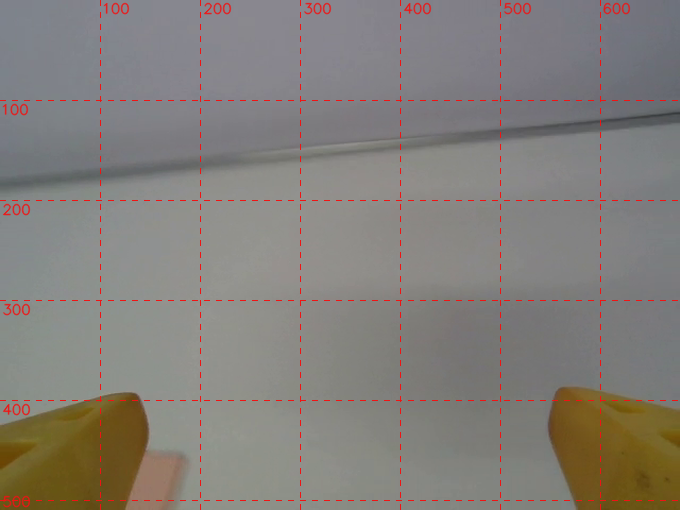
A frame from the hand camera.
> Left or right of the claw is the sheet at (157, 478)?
left
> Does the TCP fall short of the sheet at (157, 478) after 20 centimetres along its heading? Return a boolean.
false
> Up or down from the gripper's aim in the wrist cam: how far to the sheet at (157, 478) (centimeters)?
15.8 centimetres down
